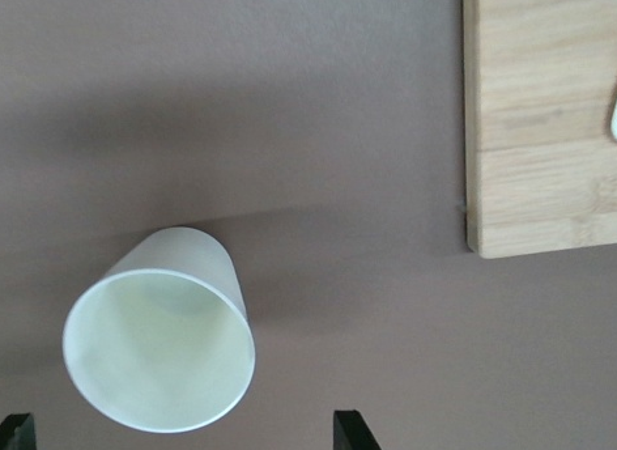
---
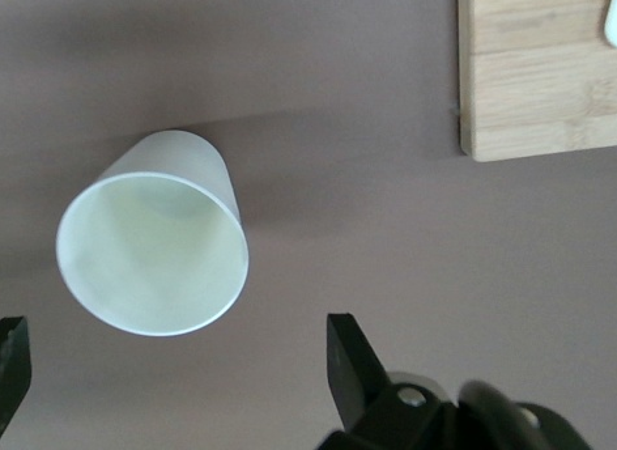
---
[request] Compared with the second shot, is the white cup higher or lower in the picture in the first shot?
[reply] lower
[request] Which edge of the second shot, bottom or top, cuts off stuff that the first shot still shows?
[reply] top
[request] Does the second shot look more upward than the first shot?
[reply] no
